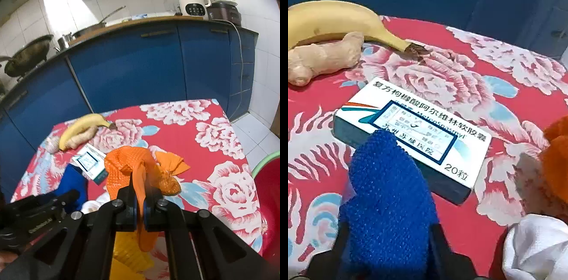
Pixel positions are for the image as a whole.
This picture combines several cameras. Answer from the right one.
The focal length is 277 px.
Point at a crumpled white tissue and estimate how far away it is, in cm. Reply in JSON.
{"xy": [548, 257], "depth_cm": 10.5}
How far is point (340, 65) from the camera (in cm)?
20.3
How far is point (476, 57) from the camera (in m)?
0.277
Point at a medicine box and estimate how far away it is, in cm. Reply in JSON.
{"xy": [413, 140], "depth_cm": 15.5}
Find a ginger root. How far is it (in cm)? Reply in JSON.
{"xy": [320, 59], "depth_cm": 18.9}
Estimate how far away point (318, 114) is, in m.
0.179
